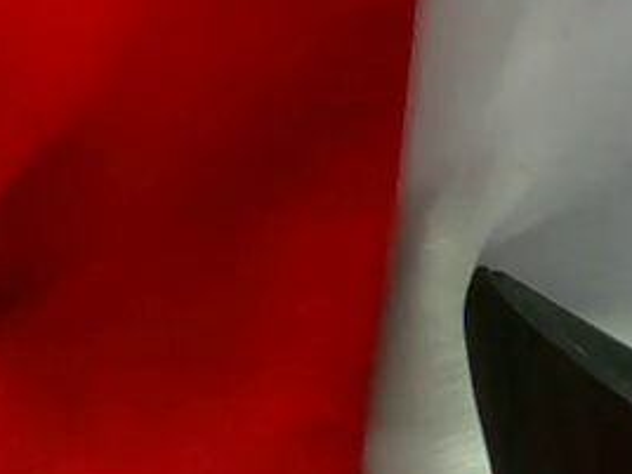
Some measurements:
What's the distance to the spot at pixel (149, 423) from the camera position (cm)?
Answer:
About 15.8 cm.
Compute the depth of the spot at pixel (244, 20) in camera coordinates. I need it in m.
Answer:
It's about 0.124 m away.
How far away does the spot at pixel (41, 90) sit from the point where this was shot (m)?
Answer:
Roughly 0.129 m from the viewpoint.
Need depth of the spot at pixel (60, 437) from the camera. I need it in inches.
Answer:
It's roughly 6.3 in from the lens.
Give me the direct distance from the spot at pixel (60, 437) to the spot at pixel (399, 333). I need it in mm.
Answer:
About 61 mm apart.
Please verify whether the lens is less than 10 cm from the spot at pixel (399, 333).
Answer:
no
